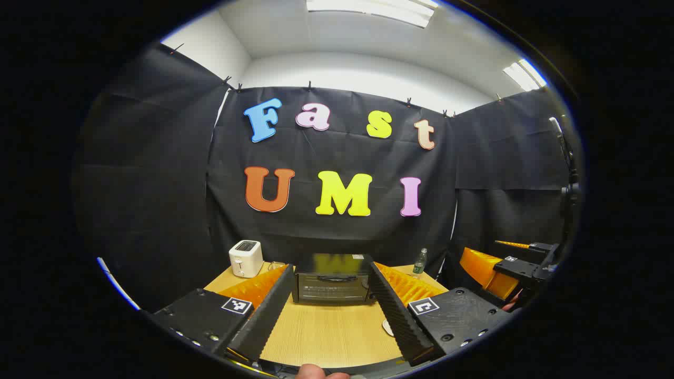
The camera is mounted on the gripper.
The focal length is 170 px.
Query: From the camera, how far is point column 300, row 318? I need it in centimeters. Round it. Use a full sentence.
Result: Looking through the camera, point column 300, row 318 is about 39 cm away.
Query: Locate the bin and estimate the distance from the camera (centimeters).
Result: The camera can't see the bin from here.
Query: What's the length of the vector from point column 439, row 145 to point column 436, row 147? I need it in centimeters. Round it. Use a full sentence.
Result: Point column 439, row 145 and point column 436, row 147 sit about 3 cm from each other.
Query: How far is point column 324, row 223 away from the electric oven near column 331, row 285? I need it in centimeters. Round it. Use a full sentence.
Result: A string stretched from point column 324, row 223 to the electric oven near column 331, row 285 would measure 48 cm.
